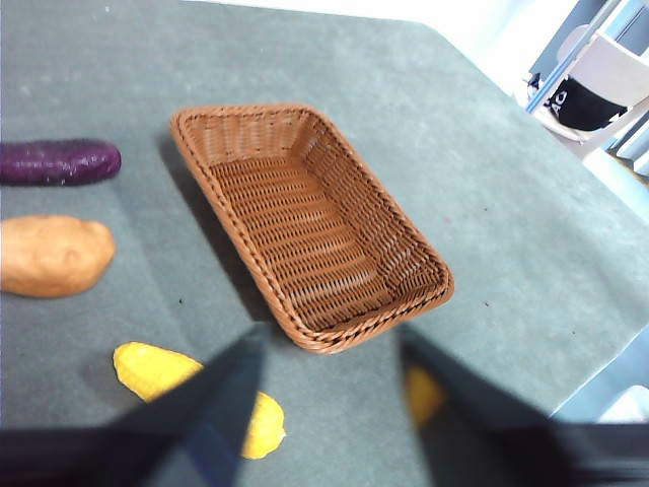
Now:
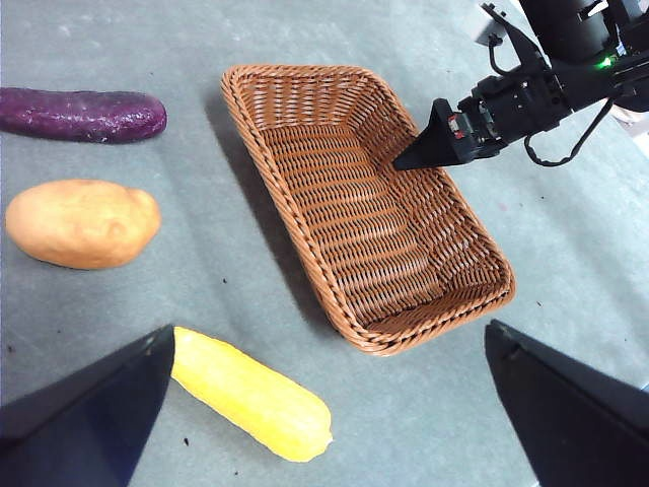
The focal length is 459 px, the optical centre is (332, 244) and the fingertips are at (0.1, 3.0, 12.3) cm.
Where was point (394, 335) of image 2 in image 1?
[338, 333]
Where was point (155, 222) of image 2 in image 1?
[109, 249]
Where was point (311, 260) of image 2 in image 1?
[258, 272]
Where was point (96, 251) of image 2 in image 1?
[55, 277]
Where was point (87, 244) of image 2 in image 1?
[45, 271]
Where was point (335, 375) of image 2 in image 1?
[290, 380]
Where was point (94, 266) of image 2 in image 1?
[54, 293]
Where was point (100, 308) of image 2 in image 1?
[61, 332]
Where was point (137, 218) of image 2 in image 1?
[91, 246]
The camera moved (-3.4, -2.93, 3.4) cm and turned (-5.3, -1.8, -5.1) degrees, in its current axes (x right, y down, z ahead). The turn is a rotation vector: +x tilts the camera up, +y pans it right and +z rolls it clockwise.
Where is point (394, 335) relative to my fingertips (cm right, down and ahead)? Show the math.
Match in image 1: (338, 333)
Lens distortion: small
Corrected for the turn = (338, 333) rotated by (5.3, 1.8, 5.1) degrees = (346, 291)
Parallax in x = 346 − 394 = -48 px
Pixels from centre = 346 − 332 = 14 px
Depth = (focal length × move right − pixels from centre × move ahead) / parallax = (459 × (-3.4) − 14 × 3.4) / (-48) = (-1560.6 − 47.6) / (-48) = -1608.2 / (-48) = 33.5 cm
Right of the camera = (x − centre x) × depth / focal length = (394 − 332) × 33.5 / 459 = 4.5 cm
Down from the camera = (y − centre y) × depth / focal length = (335 − 244) × 33.5 / 459 = 6.6 cm
From the fingertips = (right, down, depth) − fingertips = (4.5, 6.6, 33.5) − (0.1, 3.0, 12.3) = (4.4, 3.6, 21.2) cm
Would the fingertips close on that exact spot? no
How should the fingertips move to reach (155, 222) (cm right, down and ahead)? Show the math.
Match in image 1: (109, 249)
Lens distortion: small
Corrected for the turn = (109, 249) rotated by (5.3, 1.8, 5.1) degrees = (128, 188)
Parallax in y = 188 − 222 = -34 px
Pixels from centre = 188 − 244 = -56 px
Depth = (focal length × move down − pixels from centre × move ahead) / parallax = (459 × (-2.93) − (-56) × 3.4) / (-34) = (-1344.87 − (-190.4)) / (-34) = -1154.47 / (-34) = 34.0 cm
Right of the camera = (x − centre x) × depth / focal length = (155 − 332) × 34.0 / 459 = -13.1 cm
Down from the camera = (y − centre y) × depth / focal length = (222 − 244) × 34.0 / 459 = -1.6 cm
From the fingertips = (right, down, depth) − fingertips = (-13.1, -1.6, 34.0) − (0.1, 3.0, 12.3) = (-13.2, -4.6, 21.7) cm
Would the fingertips close on that exact spot? no
